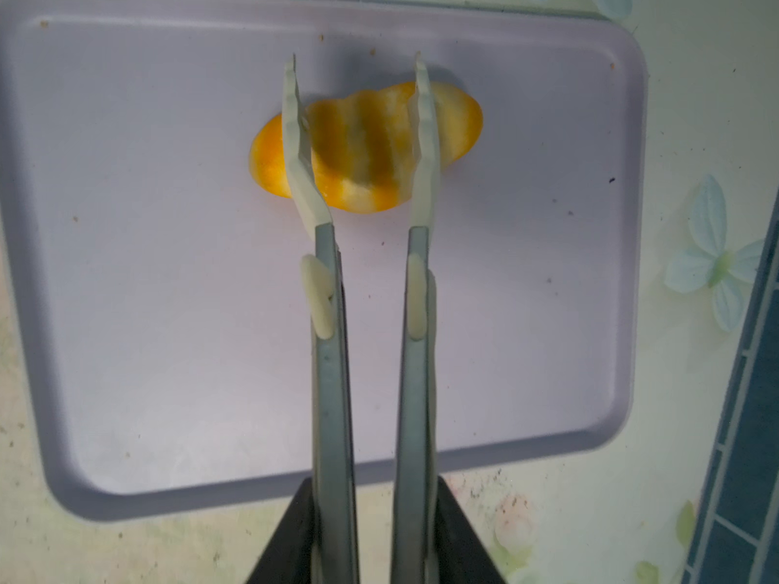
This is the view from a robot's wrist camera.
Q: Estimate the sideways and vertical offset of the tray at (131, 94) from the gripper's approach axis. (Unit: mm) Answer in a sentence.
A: Aligning the claw with the tray at (131, 94) in the gripper's frame takes 127 mm left and 104 mm up.
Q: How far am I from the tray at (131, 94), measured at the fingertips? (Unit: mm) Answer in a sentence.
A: The straight-line distance between the gripper tips and the tray is 222 mm.
